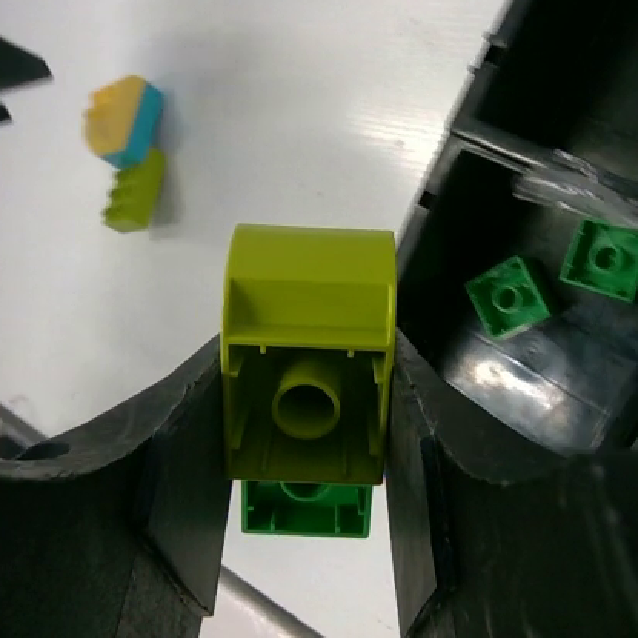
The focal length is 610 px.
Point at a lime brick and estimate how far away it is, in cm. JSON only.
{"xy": [308, 286], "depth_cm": 11.5}
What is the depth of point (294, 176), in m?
0.41
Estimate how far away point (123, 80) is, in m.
0.46
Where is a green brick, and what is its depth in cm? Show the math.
Position in the image: (308, 505)
Endpoints: (242, 507), (370, 513)
Size in the image = sqrt((370 - 242)**2 + (513 - 507)**2) = 128 px
True size ~ 3.0 cm
Distance from the camera = focal length * true size / size in the image = 610 * 3.0 / 128 = 14.3 cm
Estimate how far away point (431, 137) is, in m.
0.35
